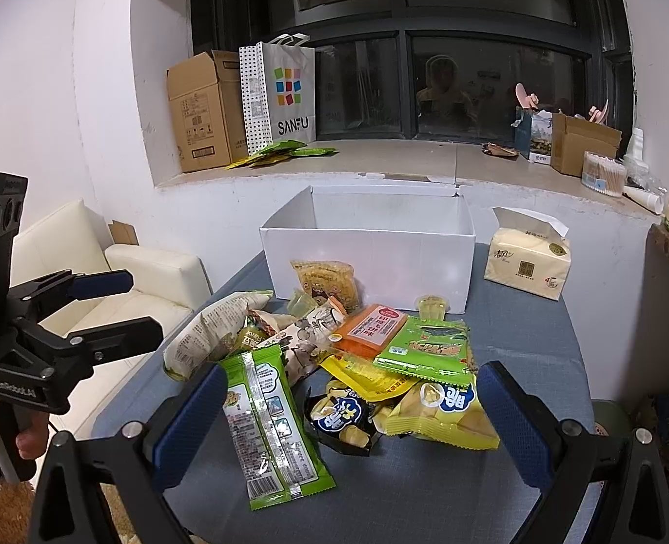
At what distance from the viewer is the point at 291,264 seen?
1.385ft

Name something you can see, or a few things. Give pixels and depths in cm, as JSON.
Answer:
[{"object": "small blue-grey table", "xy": [403, 503], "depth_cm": 19.4}, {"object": "cardboard box", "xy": [199, 112], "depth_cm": 80.0}, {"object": "deep windowsill", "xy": [403, 161], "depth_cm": 66.1}, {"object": "SANFU shopping bag", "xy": [282, 93], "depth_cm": 88.7}, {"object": "cream sofa", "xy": [158, 273], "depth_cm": 93.0}, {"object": "tissue pack", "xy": [528, 261], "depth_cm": 38.2}]

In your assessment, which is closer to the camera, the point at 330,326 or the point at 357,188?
the point at 330,326

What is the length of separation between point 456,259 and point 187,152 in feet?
3.103

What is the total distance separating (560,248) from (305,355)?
39.4cm

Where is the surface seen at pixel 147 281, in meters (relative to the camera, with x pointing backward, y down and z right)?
(-0.993, 0.031, -0.720)

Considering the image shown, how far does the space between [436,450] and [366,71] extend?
3.824ft

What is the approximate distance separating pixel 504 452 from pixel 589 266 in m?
0.497

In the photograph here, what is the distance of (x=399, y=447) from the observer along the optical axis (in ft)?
0.798

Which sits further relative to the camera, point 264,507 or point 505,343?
point 505,343

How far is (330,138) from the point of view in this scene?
1.129 meters

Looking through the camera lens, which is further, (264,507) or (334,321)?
(334,321)

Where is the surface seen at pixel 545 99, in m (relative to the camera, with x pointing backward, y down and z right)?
(-0.724, -0.613, 0.725)

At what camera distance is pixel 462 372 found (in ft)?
0.703

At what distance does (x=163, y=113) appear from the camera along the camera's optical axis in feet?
2.628

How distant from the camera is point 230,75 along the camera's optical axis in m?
0.763

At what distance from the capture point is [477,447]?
0.188 metres

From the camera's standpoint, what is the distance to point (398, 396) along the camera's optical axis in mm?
234
